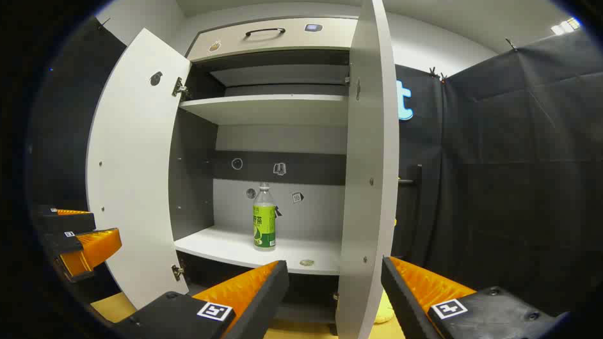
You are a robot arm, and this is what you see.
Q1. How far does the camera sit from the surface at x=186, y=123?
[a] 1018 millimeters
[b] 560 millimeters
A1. [b] 560 millimeters

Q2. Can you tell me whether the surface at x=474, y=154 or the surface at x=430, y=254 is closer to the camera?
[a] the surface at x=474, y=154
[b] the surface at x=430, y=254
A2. [a] the surface at x=474, y=154

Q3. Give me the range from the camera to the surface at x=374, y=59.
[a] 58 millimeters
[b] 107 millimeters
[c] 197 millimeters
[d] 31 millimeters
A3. [c] 197 millimeters

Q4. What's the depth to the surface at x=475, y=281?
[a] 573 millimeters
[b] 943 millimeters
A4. [a] 573 millimeters

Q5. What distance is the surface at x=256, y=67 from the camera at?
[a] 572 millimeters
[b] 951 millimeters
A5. [a] 572 millimeters

